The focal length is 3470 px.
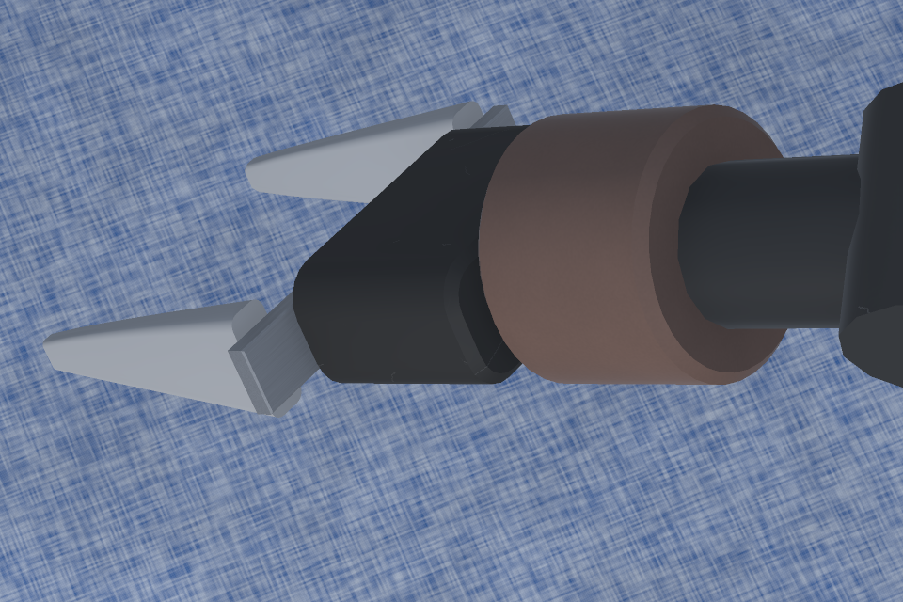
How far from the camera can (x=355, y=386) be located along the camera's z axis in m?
1.311

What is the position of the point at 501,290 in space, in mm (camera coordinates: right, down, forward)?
(13, -3, 869)

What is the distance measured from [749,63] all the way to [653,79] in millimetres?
39

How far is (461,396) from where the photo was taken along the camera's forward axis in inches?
51.57

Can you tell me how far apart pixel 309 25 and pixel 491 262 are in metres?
0.516

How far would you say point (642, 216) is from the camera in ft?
2.754

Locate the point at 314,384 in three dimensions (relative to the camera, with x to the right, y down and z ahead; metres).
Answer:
(-0.052, 0.031, 1.311)

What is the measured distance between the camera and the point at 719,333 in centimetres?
85.9

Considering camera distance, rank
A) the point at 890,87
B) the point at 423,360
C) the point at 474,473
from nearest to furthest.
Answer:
the point at 890,87
the point at 423,360
the point at 474,473

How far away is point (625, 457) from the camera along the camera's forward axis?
130.1cm

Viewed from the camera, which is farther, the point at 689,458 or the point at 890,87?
the point at 689,458

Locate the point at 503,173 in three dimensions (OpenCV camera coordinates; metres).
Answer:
(0.013, -0.032, 0.873)

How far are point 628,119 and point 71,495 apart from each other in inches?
18.93

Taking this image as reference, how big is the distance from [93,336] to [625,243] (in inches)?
7.04

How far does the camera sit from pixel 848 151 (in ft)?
4.438

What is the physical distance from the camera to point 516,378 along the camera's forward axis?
4.308 ft

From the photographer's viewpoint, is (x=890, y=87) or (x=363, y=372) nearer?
(x=890, y=87)

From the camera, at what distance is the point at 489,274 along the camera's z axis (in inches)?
34.26

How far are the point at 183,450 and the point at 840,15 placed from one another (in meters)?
0.315

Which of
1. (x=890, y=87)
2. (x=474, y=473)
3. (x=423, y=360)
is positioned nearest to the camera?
(x=890, y=87)

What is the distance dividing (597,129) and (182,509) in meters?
0.462

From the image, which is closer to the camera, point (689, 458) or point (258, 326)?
point (258, 326)

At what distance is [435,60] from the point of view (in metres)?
1.366
